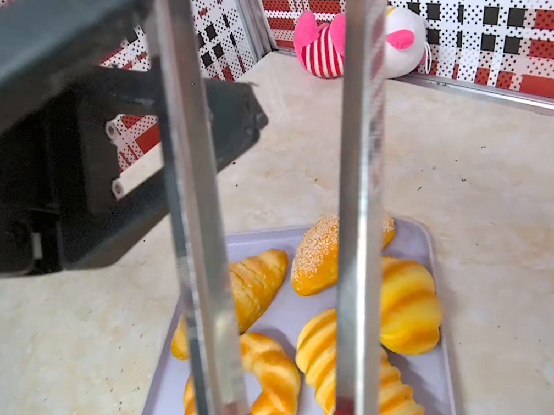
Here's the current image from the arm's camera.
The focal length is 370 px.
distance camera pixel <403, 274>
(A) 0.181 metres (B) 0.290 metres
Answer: B
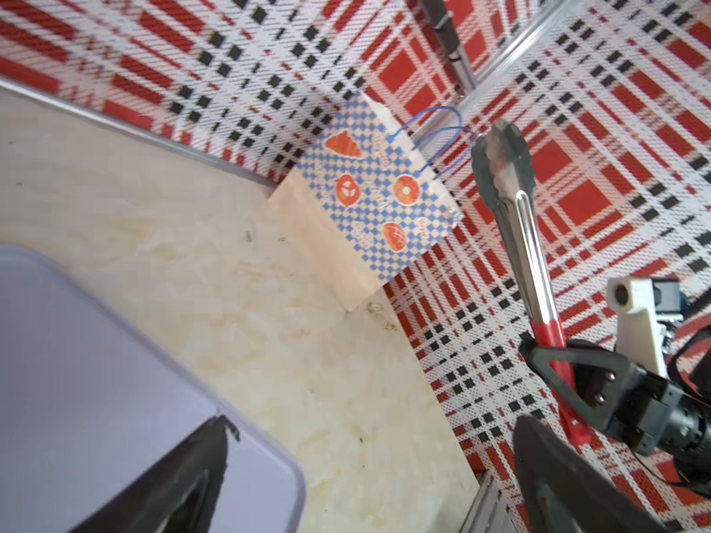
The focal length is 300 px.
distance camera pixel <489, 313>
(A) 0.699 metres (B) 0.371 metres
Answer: A
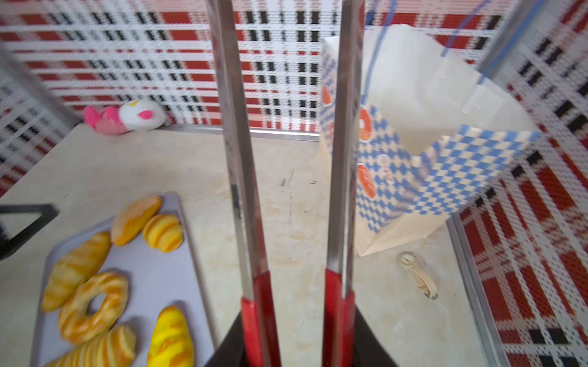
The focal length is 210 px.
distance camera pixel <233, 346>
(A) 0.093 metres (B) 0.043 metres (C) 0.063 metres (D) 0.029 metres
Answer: C
